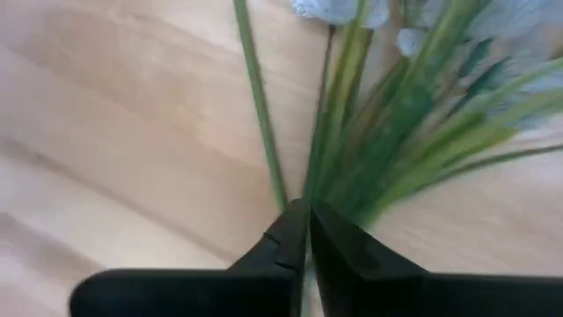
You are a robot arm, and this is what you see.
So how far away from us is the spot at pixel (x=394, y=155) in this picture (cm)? approx. 12.2 centimetres
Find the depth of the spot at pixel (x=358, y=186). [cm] approx. 12.6 centimetres
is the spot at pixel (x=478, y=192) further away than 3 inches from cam yes
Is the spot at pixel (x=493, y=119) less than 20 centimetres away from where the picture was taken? yes
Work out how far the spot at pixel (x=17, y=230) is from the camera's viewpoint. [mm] approx. 167 millimetres
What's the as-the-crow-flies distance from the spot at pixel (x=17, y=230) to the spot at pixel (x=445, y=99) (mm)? approx. 238 millimetres
